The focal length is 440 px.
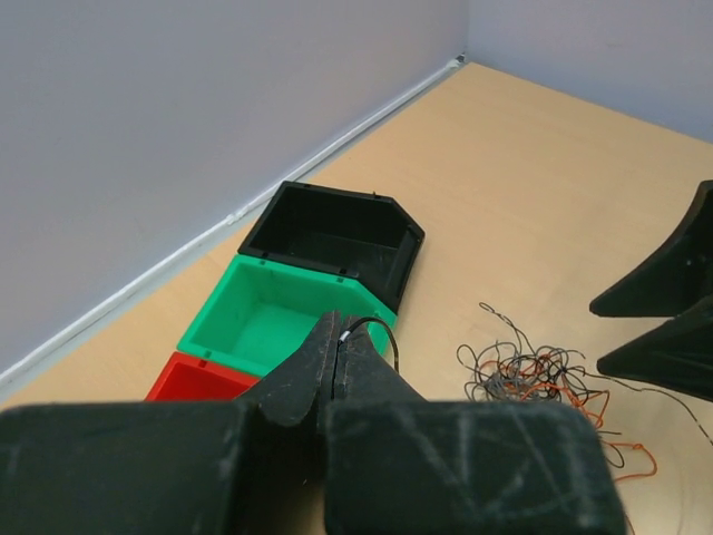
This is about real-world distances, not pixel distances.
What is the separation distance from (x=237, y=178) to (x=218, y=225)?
7.1 centimetres

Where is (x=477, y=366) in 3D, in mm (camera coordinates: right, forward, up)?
(121, 448, -95)

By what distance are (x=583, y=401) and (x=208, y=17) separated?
54.6 centimetres

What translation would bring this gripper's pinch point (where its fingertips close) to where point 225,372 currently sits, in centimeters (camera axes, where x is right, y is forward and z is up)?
(-11.4, 23.7, -7.2)

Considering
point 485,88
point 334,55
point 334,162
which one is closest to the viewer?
point 334,55

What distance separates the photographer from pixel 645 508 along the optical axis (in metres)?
0.358

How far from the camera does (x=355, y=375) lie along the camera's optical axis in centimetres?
9.1

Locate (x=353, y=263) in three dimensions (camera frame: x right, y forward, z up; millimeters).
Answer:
(-8, 542, 13)

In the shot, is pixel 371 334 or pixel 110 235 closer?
pixel 371 334

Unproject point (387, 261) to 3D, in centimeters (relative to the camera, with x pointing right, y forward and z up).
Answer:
(3.4, 53.9, 1.5)

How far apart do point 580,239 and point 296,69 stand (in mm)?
425

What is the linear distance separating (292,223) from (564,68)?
535mm

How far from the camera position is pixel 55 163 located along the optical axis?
0.425 metres

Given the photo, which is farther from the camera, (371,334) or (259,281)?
(259,281)

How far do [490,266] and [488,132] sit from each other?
0.266m

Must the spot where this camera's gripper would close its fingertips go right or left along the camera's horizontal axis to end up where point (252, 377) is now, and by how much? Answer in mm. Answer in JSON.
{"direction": "left", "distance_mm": 89}

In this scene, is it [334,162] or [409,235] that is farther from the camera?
[334,162]

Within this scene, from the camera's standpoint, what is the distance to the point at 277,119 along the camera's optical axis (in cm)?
60.0

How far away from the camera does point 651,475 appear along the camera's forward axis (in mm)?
372

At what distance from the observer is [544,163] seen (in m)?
0.621

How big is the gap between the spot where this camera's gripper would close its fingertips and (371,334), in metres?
0.289

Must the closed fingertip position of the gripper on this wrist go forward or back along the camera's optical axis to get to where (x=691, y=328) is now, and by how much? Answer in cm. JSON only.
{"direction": "forward", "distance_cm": 9.9}

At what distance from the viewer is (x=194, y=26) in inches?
17.80

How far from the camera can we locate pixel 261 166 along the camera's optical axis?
622 mm

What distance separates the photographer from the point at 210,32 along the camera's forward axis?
0.467 m

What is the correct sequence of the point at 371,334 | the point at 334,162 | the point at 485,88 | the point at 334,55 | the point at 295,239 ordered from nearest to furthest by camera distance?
the point at 371,334 < the point at 295,239 < the point at 334,55 < the point at 334,162 < the point at 485,88

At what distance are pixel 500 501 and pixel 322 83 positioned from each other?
66.3 cm
